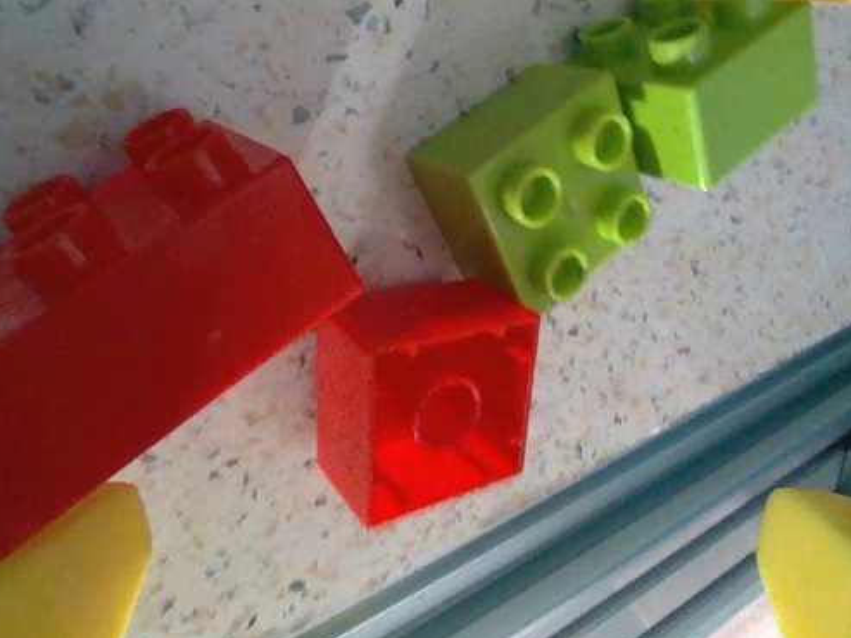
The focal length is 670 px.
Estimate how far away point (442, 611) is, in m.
0.16
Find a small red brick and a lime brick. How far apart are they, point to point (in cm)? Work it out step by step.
Small red brick: pixel (428, 399), depth ≈ 10.5 cm
Lime brick: pixel (537, 188), depth ≈ 10.6 cm
Offset across the image ≈ 3.7 cm
Depth offset = 10.6 - 10.5 = 0.1 cm
Total distance = √(offset across the image² + depth offset²) = √(3.7² + 0.1²) = 3.7 cm
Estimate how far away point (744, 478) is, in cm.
22.5
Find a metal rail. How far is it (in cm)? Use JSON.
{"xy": [667, 473], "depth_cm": 20.1}
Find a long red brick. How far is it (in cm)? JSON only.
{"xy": [80, 326], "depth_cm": 6.7}
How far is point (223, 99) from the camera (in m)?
0.10
